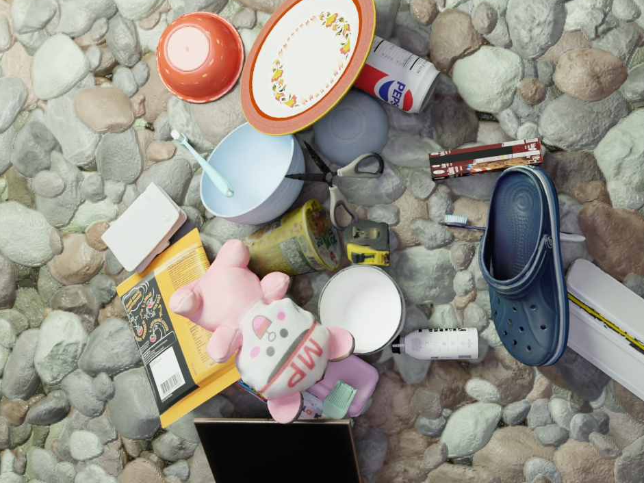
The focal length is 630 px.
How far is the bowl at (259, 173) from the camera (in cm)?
83.5
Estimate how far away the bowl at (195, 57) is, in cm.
87.2
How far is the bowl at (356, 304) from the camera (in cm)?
82.8
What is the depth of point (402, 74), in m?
0.79
